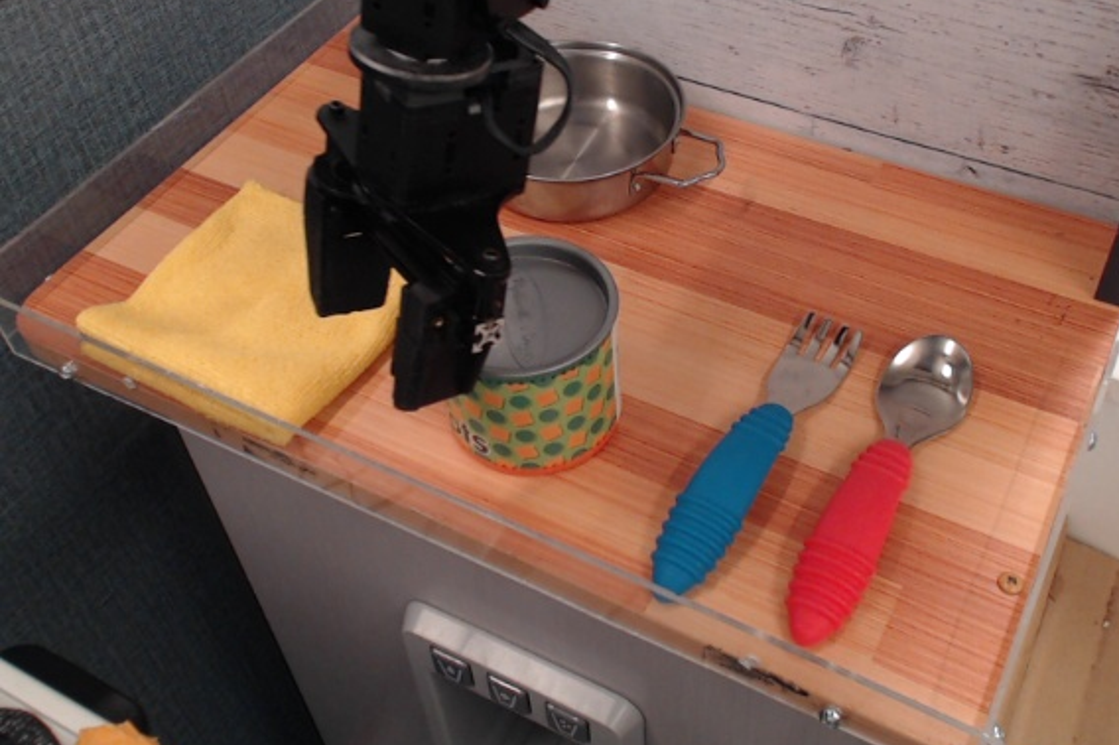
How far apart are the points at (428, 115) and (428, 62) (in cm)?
1.6
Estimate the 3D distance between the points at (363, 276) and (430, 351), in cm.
7.3
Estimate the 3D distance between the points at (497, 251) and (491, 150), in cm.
3.6
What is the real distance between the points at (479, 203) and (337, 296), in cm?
7.8
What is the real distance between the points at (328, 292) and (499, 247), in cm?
9.2
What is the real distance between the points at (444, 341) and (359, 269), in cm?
7.1
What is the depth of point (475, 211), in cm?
35.4
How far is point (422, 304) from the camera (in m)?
0.340
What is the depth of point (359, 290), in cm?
41.2
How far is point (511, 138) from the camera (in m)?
0.360
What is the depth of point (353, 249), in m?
0.400
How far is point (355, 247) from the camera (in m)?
0.400
